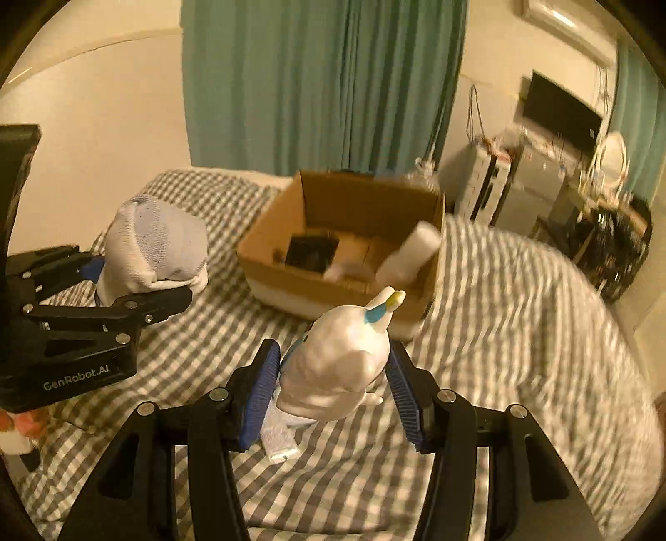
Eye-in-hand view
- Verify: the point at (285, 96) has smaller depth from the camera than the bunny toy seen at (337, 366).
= Nope
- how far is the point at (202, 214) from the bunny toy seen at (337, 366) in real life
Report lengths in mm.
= 479
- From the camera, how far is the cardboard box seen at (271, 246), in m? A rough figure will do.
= 0.34
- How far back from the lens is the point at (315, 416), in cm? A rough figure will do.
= 12
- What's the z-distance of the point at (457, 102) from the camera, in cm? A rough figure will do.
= 149
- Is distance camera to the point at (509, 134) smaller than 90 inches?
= Yep
